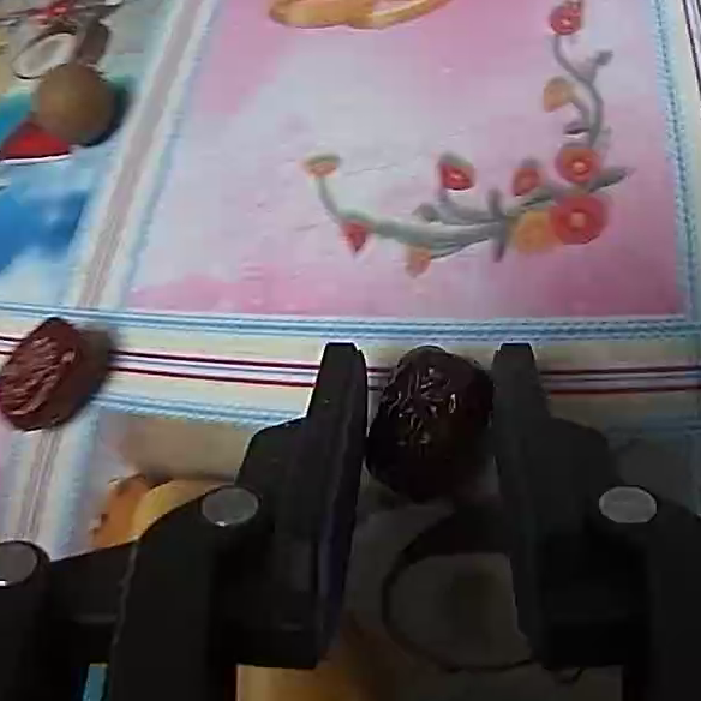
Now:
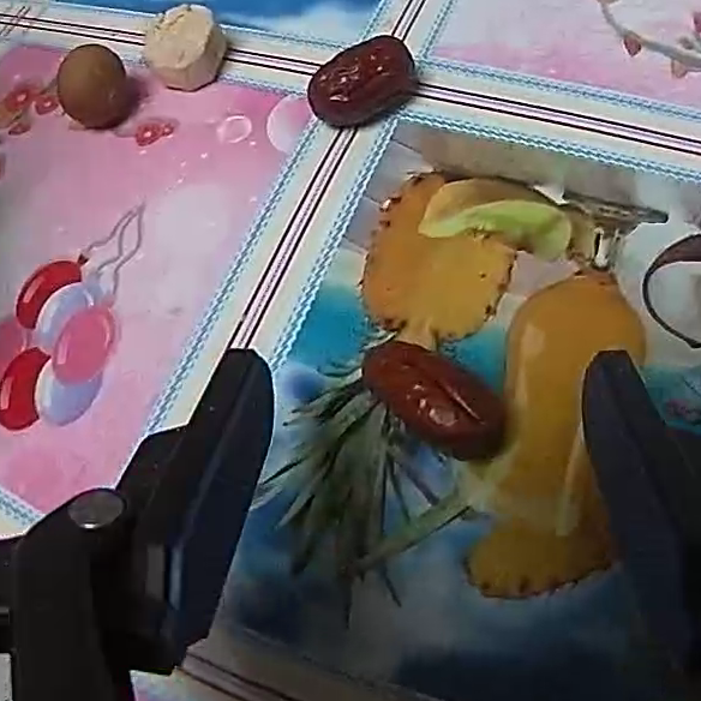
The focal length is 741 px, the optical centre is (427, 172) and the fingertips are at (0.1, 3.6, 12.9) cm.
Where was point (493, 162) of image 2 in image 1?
[196, 453]
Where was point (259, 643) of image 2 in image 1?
out of view
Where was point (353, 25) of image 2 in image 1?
[51, 279]
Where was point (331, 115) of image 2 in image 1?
[22, 420]
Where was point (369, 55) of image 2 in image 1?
[40, 344]
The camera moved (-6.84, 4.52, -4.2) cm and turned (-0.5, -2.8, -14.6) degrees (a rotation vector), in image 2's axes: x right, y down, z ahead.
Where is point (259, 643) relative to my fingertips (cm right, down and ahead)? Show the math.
In image 1: out of view, so can't triangulate
Depth by eye ≈ 11.4 cm
Right of the camera ≈ -3.1 cm
Down from the camera ≈ 8.7 cm
From the fingertips = (right, down, depth) − fingertips = (-3.1, 8.7, 11.4) − (0.1, 3.6, 12.9) = (-3.2, 5.1, -1.5) cm
Between the fingers? no
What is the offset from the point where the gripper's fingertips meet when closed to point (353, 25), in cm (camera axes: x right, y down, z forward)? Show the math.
In image 1: (51, 279)
Lens distortion: too large to triangulate
Depth by eye ≈ 21.5 cm
Right of the camera = (x − centre x) × depth ÷ focal length = (353 − 427) × 21.5 ÷ 741 = -2.1 cm
Down from the camera = (y − centre y) × depth ÷ focal length = (25 − 172) × 21.5 ÷ 741 = -4.3 cm
From the fingertips = (right, down, depth) − fingertips = (-2.1, -4.3, 21.5) − (0.1, 3.6, 12.9) = (-2.2, -7.9, 8.6) cm
Between the fingers? no
